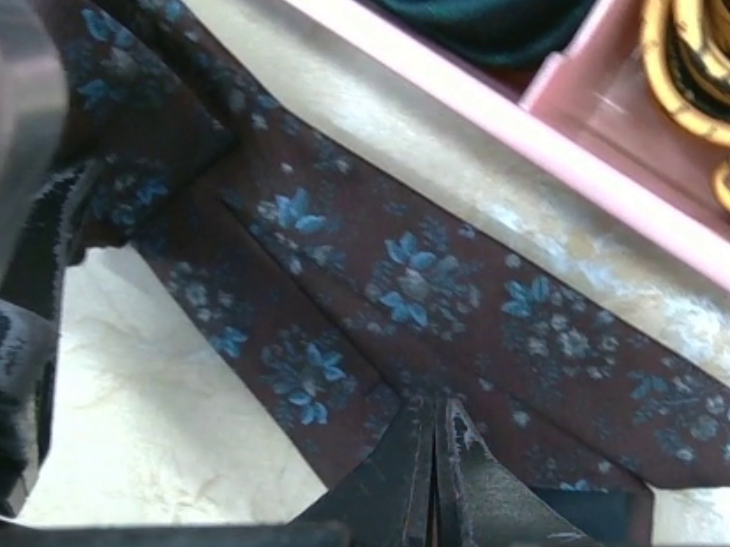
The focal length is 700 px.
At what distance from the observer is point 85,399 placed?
9.97 inches

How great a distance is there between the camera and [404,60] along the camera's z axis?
10.8 cm

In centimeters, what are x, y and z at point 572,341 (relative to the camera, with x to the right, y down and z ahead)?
(5.5, 1.8, 17.9)

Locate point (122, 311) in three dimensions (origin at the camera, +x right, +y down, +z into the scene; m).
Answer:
(-0.081, 0.013, 0.242)

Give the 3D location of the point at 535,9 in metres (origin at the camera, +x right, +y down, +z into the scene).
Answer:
(0.029, -0.044, 0.118)

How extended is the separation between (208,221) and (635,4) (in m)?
0.14

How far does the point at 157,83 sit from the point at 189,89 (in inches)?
0.43

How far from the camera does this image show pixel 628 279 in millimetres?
177

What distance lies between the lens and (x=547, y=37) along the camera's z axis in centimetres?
12.9

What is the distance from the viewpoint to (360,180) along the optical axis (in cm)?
19.6

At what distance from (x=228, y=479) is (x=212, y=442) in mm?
14

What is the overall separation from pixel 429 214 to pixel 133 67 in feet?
0.26

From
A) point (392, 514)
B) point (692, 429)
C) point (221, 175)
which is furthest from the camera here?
point (221, 175)

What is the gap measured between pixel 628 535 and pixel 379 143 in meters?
0.13

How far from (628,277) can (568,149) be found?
0.09 metres

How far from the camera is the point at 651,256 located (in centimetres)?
17.5

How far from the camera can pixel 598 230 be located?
17.9 cm

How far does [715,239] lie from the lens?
0.09 meters

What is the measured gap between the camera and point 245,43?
21.3cm

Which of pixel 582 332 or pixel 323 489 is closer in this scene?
pixel 582 332

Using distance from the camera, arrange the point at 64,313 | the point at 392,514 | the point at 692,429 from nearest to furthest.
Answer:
the point at 392,514 → the point at 692,429 → the point at 64,313

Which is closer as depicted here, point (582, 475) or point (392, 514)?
point (392, 514)
